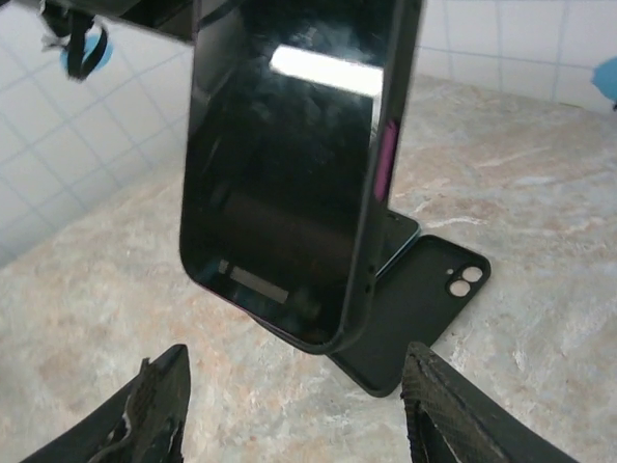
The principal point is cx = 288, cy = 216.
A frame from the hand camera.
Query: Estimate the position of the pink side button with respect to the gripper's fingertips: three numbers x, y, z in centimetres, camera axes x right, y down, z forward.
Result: (1.9, -4.6, -0.4)
